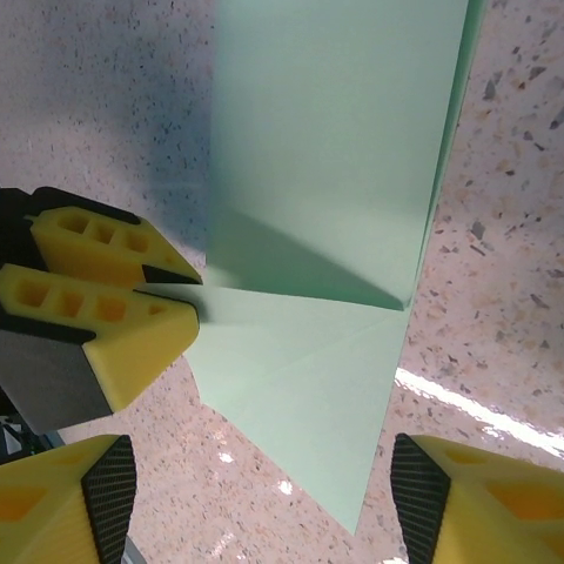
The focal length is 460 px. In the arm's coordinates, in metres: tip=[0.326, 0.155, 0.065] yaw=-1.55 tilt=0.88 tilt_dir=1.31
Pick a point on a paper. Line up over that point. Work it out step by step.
Paper: pixel (337, 94)
Where the gripper would land: (420, 374)
Offset right in the picture: about -0.032 m
Offset up in the picture: about 0.078 m
Picture right, in the arm's axes = (cos(yaw), sin(yaw)) = (cos(-1.55), sin(-1.55)) = (0.021, -1.000)
Picture up, in the arm's axes = (-sin(yaw), cos(yaw)) = (1.000, 0.021)
Move = offset right * picture right + offset up * picture up = -0.032 * (0.021, -1.000) + 0.078 * (1.000, 0.021) = (0.077, 0.034) m
Goal = tip + move = (0.326, 0.155) + (0.077, 0.034) = (0.403, 0.189) m
Length of the move = sqrt(0.077^2 + 0.034^2) = 0.084 m
Lined up to begin with (within 0.02 m)? 0.084 >= 0.02, so no
